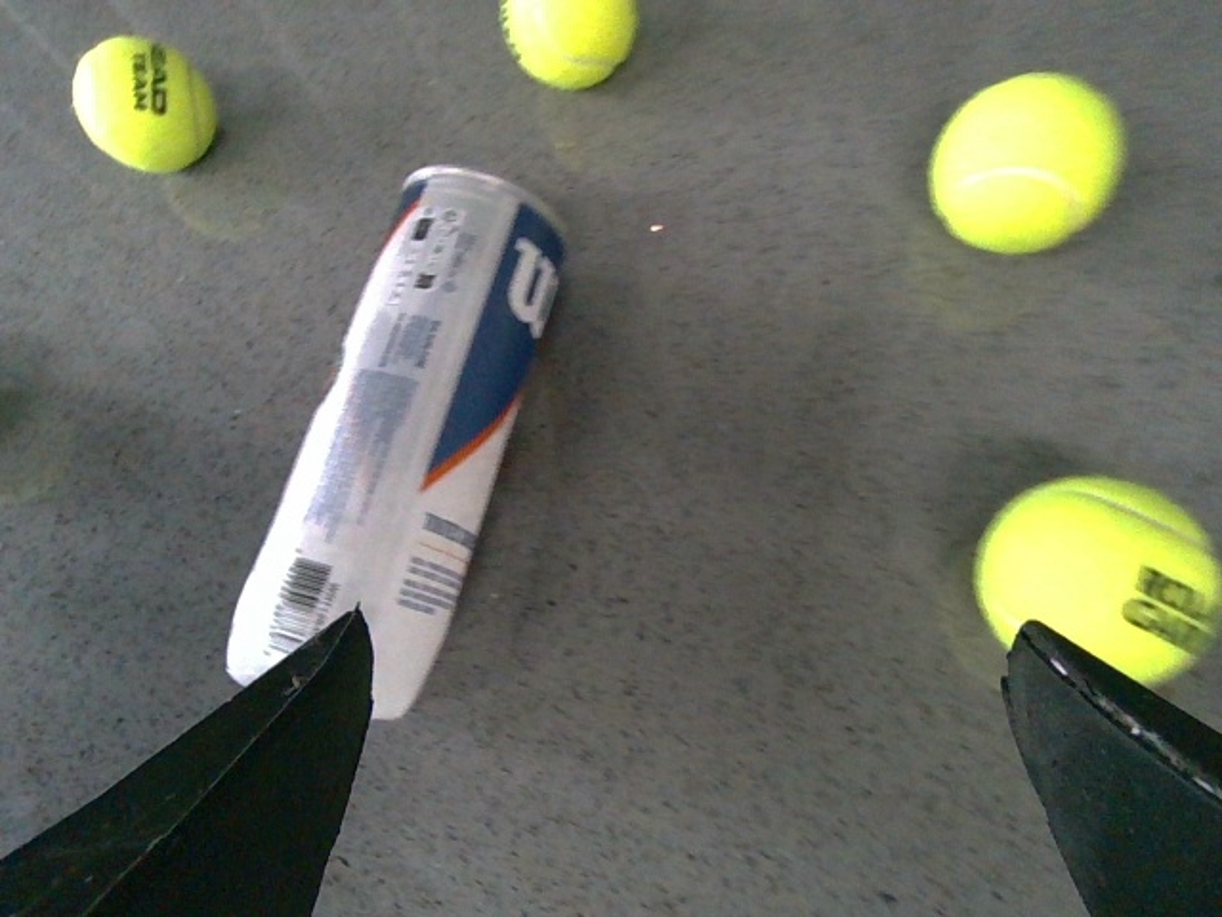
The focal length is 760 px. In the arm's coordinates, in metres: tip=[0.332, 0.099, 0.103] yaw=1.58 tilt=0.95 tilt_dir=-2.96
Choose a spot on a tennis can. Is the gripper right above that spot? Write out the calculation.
Tennis can: pixel (413, 428)
Where the gripper would land: (749, 737)
Gap right in the image ≈ -0.113 m
Gap up in the image ≈ 0.102 m
Image right, in the arm's axes = (cos(yaw), sin(yaw)) = (cos(1.58), sin(1.58)) = (-0.009, 1.000)
Image up, in the arm's axes = (-sin(yaw), cos(yaw)) = (-1.000, -0.009)
Move = gap right · image right + gap up · image up = -0.113 · (-0.009, 1.000) + 0.102 · (-1.000, -0.009) = (-0.101, -0.114) m
Target = tip + move = (0.332, 0.099) + (-0.101, -0.114) = (0.231, -0.015) m
Length of the move = √((-0.101)² + (-0.114)²) = 0.152 m
Lined up (within 0.02 m)? 0.152 ≥ 0.02, so no
